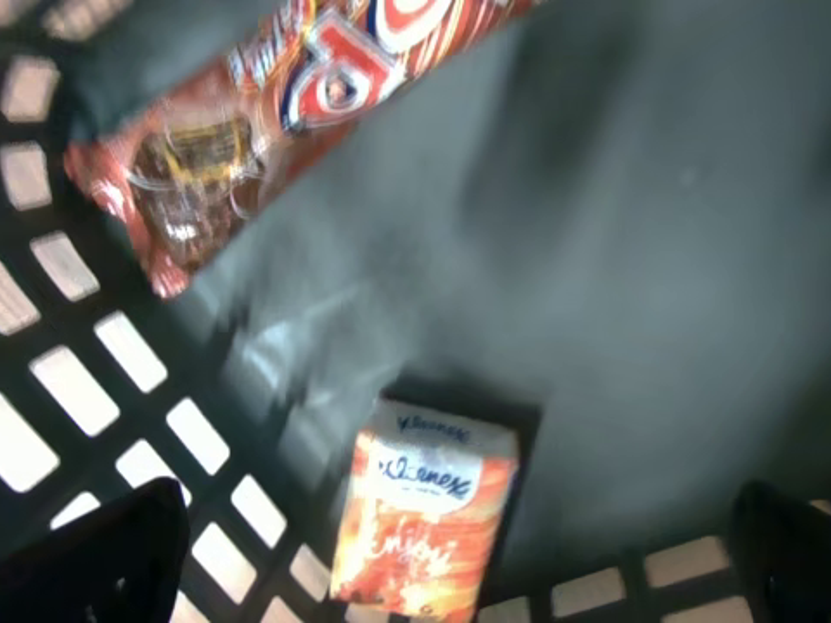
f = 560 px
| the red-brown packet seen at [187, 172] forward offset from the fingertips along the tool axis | 10.1 cm |
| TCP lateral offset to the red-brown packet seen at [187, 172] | left by 8.1 cm |
